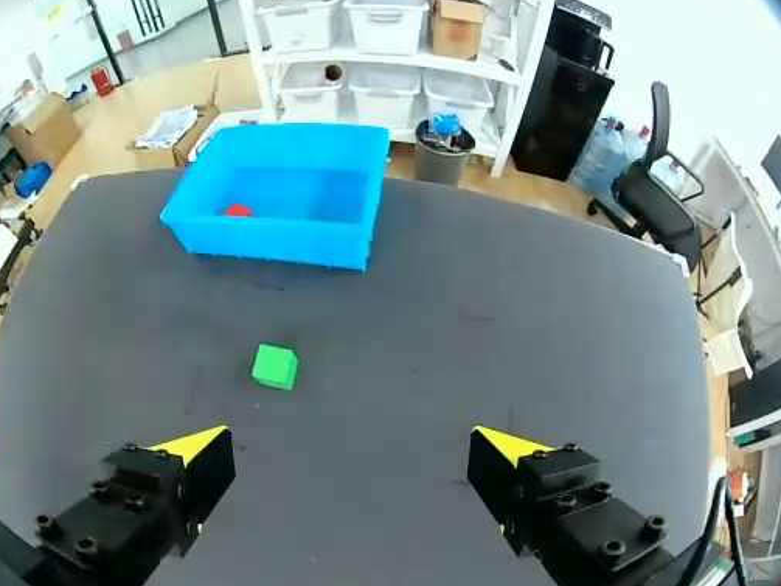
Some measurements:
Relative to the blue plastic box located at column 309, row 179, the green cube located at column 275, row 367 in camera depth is closer.
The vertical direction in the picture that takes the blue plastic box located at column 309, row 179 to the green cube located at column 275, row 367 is down.
